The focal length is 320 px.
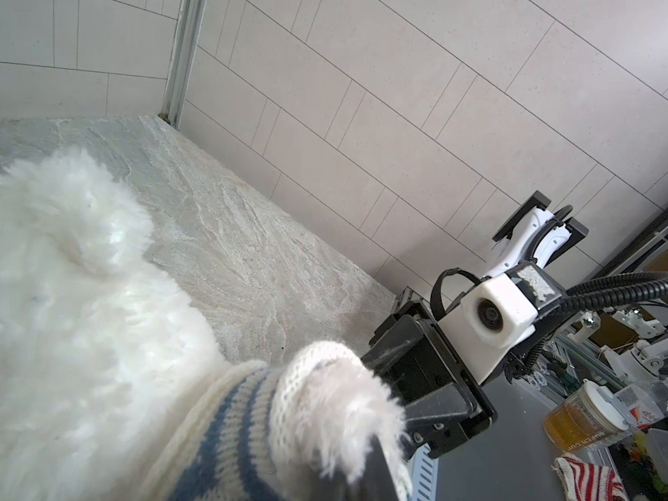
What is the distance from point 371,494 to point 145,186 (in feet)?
2.139

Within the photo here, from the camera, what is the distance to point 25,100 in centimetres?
58.3

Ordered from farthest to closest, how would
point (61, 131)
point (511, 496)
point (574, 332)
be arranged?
1. point (574, 332)
2. point (61, 131)
3. point (511, 496)

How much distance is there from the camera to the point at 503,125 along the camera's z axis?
614 millimetres

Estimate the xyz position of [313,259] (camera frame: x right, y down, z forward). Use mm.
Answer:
(-44, 22, 683)

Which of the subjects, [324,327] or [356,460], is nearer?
[356,460]

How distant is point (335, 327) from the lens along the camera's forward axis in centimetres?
56.7

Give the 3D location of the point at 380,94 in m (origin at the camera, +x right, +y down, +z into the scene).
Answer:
(0.097, -0.301, 0.675)

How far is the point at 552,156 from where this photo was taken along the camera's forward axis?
60.1 cm

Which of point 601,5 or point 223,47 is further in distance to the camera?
point 223,47

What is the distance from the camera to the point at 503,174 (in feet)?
2.100

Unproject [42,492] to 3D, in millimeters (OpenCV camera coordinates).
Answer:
(-88, 69, 98)

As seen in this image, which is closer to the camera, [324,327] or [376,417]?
[376,417]

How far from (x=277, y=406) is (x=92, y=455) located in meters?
0.062

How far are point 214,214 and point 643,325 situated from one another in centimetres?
128.9

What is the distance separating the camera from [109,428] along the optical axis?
106 millimetres

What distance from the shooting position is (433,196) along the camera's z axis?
0.703m

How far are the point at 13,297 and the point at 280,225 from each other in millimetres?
616

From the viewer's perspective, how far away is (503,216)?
2.188ft

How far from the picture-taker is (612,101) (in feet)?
1.785

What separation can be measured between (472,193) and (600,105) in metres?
0.248

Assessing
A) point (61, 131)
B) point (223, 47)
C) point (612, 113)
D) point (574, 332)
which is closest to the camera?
point (612, 113)

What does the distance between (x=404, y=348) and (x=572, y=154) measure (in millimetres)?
592
